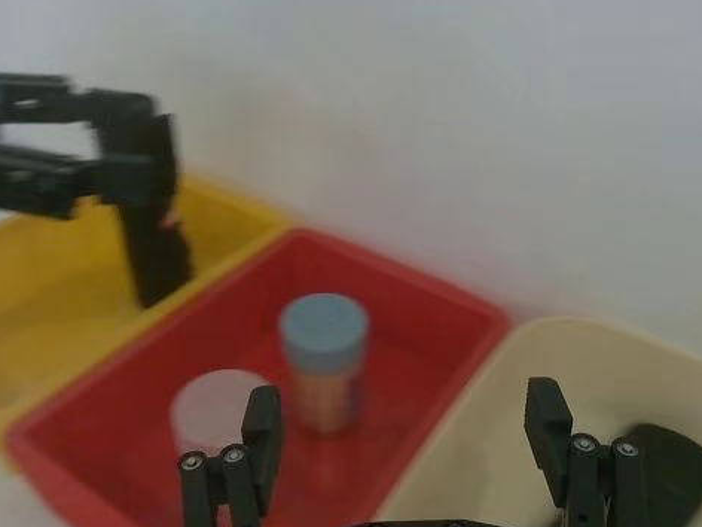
Input: How far is point (x=588, y=426) from me, looking through this camera? Measure in metres. Reply in plain English.
Output: 0.386 m or so.
Input: Need the closer of point (x=250, y=100) and point (x=73, y=131) to the camera. Reply in plain English.
Output: Point (x=250, y=100), I think.
Input: Let me know the depth of point (x=500, y=493). Measure in metres. Reply in plain English.
Output: Approximately 0.351 m.
Input: In terms of distance from the camera, does point (x=561, y=425) exceed point (x=510, y=350)?
Output: no
Input: What's the straight distance from point (x=73, y=131) over to point (x=241, y=413)? Measure in metres. Reply in plain English.
Output: It comes to 0.455 m.
